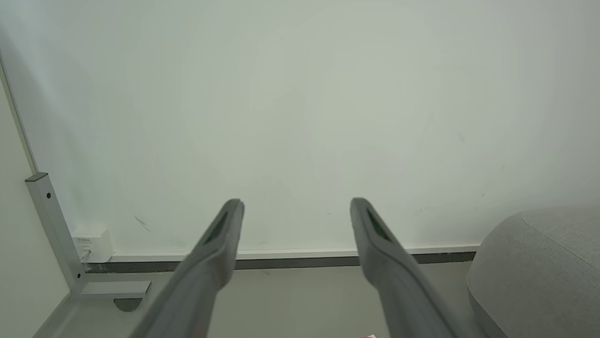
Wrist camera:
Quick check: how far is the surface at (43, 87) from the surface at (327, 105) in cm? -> Approximately 68 centimetres.
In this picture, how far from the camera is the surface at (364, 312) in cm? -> Approximately 70 centimetres.
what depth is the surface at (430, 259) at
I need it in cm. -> Approximately 88 centimetres.
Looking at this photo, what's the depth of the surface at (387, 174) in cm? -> Approximately 76 centimetres.
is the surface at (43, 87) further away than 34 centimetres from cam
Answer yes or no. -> Yes.
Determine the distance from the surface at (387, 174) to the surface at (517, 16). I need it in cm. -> Approximately 48 centimetres.
